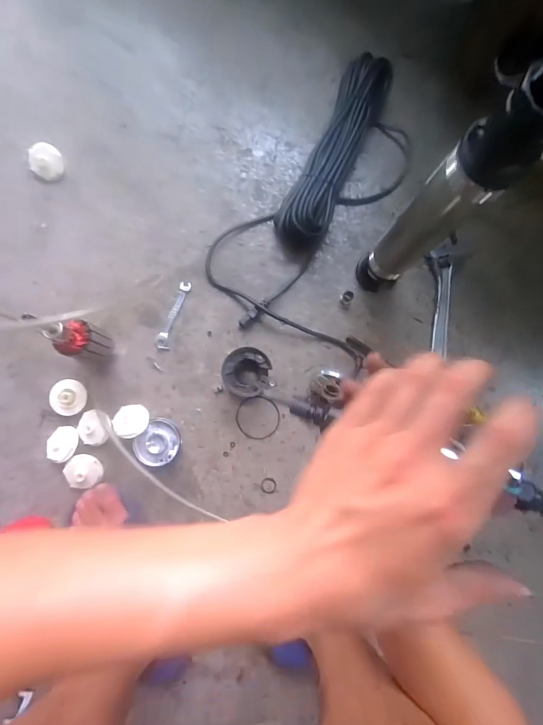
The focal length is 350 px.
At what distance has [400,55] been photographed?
0.673 m

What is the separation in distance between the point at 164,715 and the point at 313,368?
1.906 ft

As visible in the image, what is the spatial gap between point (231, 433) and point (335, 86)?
27.26 inches

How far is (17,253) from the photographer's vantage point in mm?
605

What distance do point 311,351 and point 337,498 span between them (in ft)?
1.456

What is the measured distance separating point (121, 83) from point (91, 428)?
2.056 feet

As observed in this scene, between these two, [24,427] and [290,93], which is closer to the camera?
[24,427]

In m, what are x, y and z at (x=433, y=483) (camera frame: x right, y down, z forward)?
(0.073, 0.054, 0.158)

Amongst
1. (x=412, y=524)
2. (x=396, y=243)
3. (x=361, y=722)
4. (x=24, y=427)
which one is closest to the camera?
(x=412, y=524)

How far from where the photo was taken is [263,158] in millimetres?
655

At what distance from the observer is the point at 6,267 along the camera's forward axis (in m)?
0.601

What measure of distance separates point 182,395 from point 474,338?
51.8 cm

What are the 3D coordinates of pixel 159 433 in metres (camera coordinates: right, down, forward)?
(-0.180, 0.114, 0.563)

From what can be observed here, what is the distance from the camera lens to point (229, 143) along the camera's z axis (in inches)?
25.67

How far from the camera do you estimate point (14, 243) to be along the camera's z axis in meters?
0.609

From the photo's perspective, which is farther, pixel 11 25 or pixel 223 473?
pixel 11 25

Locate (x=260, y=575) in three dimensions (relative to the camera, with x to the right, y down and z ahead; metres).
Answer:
(-0.005, 0.100, 0.165)

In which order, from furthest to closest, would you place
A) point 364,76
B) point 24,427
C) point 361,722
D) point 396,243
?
point 364,76, point 24,427, point 396,243, point 361,722

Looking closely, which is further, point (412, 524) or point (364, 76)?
point (364, 76)

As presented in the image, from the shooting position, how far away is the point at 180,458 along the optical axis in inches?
22.49

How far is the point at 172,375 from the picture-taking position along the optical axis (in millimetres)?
590

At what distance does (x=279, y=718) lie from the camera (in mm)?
535

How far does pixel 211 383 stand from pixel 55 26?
74.1cm
